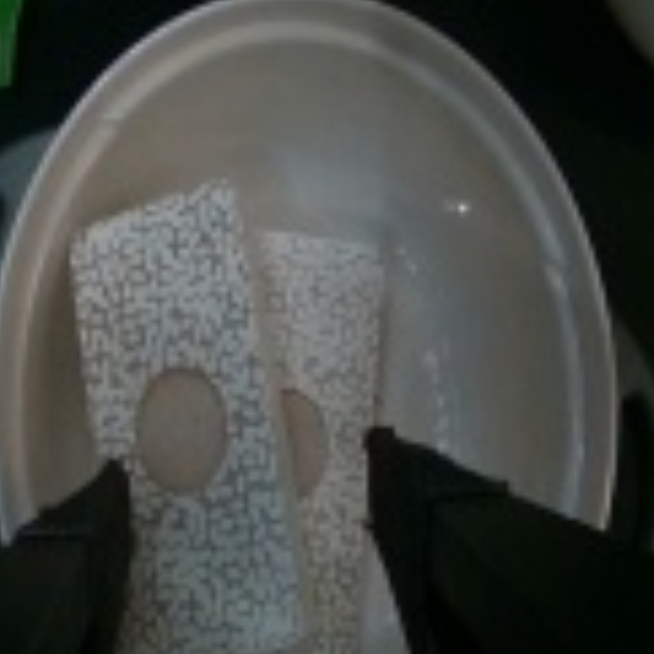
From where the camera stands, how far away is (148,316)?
0.502 ft

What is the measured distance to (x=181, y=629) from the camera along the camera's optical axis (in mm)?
148

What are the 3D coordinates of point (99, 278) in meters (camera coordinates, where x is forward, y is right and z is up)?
(0.152, -0.042, 0.007)

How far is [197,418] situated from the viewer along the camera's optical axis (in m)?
0.152

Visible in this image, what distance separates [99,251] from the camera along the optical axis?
153 mm

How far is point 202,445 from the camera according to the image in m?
0.151

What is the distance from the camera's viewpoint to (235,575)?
150 millimetres

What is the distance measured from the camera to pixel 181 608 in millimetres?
148

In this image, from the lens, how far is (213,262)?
15.5 centimetres

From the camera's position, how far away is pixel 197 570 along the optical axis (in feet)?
0.490
